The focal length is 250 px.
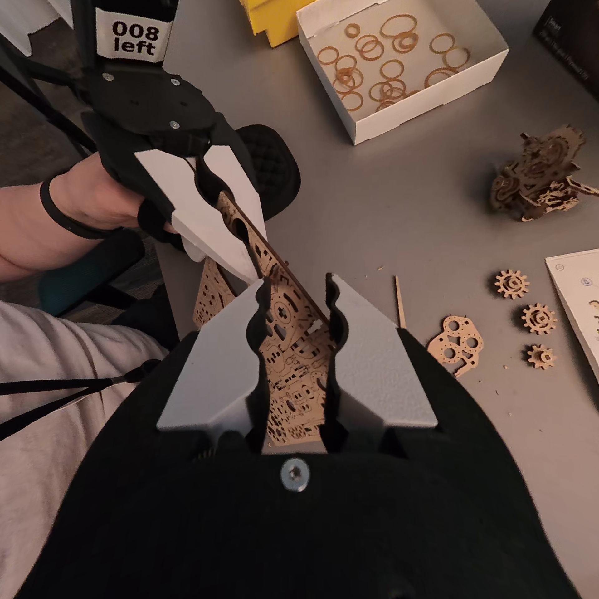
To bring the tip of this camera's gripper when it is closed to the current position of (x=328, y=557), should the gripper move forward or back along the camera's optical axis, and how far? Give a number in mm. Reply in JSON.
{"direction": "back", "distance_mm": 113}

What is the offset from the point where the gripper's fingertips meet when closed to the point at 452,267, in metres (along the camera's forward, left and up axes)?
(0.109, -0.162, 0.021)

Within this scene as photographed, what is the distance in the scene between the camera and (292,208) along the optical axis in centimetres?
30.6

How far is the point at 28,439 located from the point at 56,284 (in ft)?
1.21

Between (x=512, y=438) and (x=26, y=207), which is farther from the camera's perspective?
(x=26, y=207)

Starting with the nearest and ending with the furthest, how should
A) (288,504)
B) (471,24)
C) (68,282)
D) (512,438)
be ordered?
(288,504)
(512,438)
(471,24)
(68,282)

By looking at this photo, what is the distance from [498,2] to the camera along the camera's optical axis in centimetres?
30.4

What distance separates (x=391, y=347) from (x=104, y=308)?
1485 mm

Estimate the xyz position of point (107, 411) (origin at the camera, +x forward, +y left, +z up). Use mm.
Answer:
(289, 221, -128)

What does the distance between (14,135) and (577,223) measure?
2494 mm

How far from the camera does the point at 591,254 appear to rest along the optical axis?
0.790ft

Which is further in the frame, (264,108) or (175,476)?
(264,108)

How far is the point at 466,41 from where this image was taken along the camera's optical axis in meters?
0.29

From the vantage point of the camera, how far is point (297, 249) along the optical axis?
0.30 metres

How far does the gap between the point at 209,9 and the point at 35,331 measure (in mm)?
516

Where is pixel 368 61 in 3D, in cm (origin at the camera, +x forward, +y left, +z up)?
(32.1, -8.9, 30.3)

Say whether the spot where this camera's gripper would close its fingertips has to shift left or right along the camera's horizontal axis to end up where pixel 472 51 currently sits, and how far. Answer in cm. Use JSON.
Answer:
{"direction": "right", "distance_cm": 20.4}

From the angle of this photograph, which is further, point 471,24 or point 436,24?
point 436,24

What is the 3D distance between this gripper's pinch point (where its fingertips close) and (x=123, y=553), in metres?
0.13

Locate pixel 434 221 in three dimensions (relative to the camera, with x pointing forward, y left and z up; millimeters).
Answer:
(274, -147, 84)

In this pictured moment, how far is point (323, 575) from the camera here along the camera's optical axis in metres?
0.04

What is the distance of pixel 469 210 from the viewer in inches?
10.60

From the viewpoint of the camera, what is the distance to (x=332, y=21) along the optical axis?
0.34 m

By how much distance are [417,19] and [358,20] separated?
0.242 ft

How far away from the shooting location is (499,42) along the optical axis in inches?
10.44

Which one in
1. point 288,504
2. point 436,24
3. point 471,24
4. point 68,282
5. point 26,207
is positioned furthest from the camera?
point 68,282

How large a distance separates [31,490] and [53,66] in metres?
2.47
